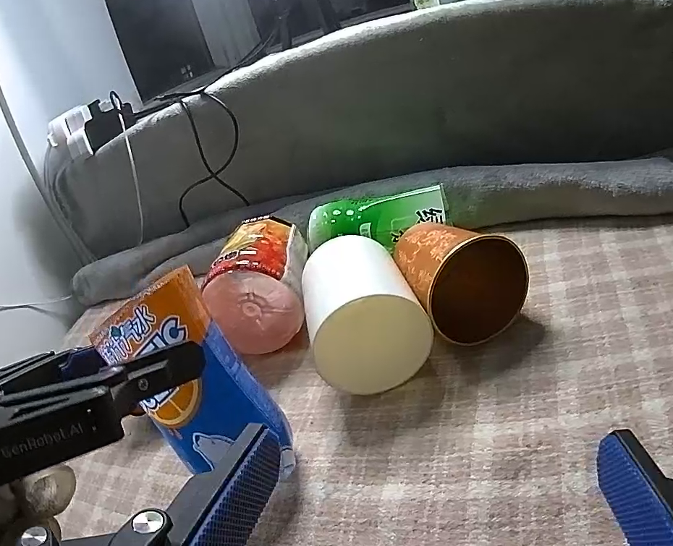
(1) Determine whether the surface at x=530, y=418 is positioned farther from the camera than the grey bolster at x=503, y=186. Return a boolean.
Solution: False
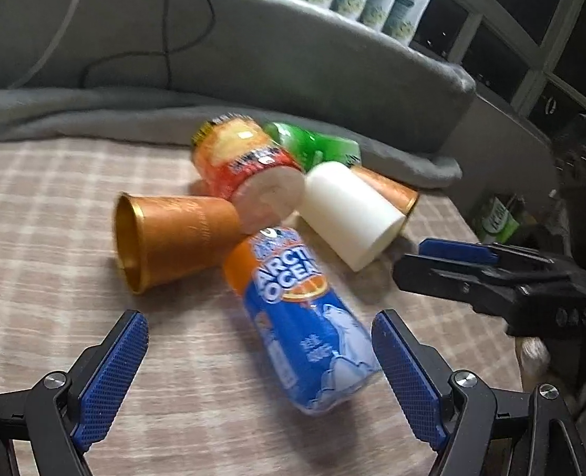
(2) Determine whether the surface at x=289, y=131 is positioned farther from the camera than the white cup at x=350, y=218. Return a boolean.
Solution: True
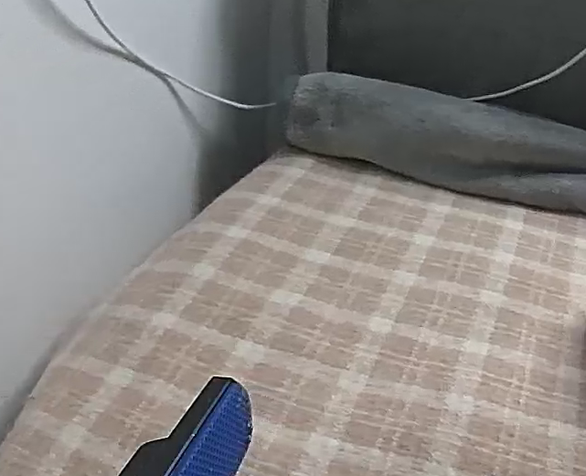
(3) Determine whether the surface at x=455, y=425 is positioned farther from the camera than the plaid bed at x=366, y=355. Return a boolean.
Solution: False
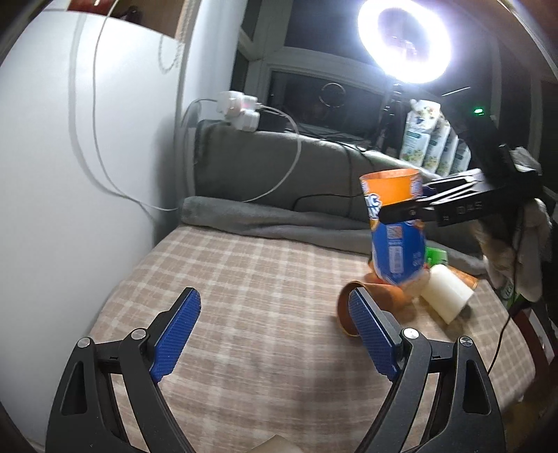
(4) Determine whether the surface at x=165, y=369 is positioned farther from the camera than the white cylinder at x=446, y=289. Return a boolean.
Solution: False
